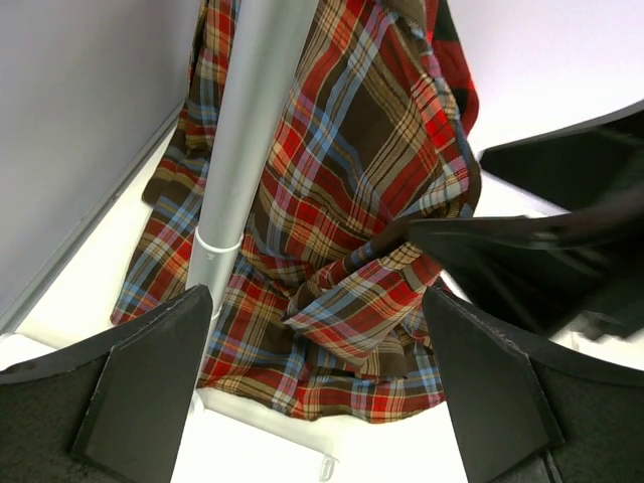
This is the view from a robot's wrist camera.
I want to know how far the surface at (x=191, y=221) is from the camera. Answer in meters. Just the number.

0.506

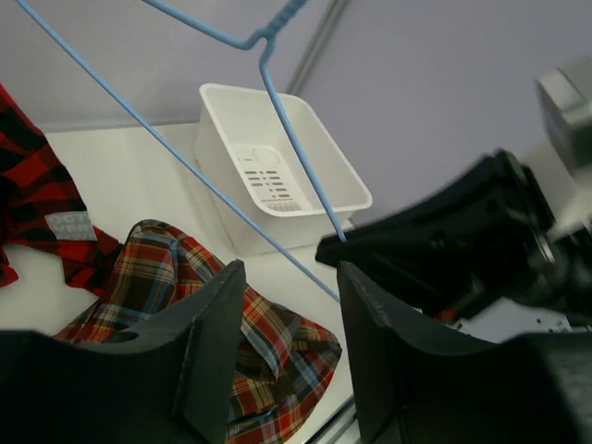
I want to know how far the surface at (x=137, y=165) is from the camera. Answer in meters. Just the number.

0.734

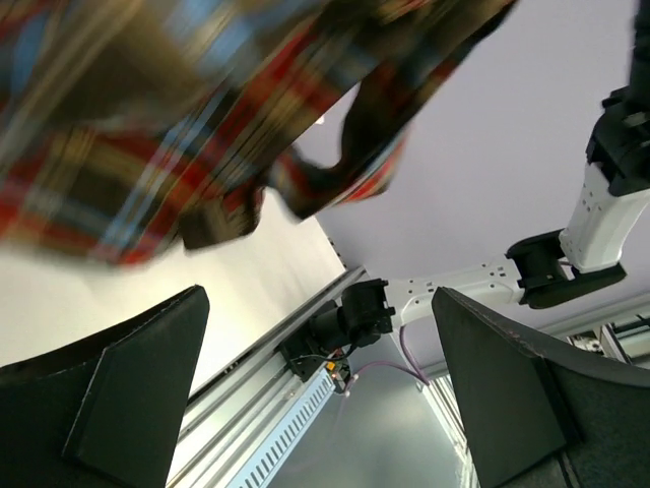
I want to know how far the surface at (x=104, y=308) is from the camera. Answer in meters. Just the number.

0.406

